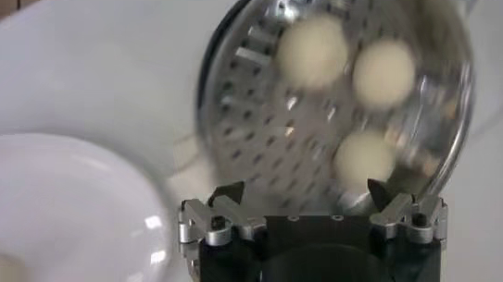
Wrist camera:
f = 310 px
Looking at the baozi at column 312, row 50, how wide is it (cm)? roughly 7.3 cm
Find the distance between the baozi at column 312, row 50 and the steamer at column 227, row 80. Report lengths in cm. roughly 9.1 cm
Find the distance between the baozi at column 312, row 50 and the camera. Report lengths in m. roughly 0.301 m
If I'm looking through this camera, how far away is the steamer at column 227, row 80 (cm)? roughly 30.9 cm
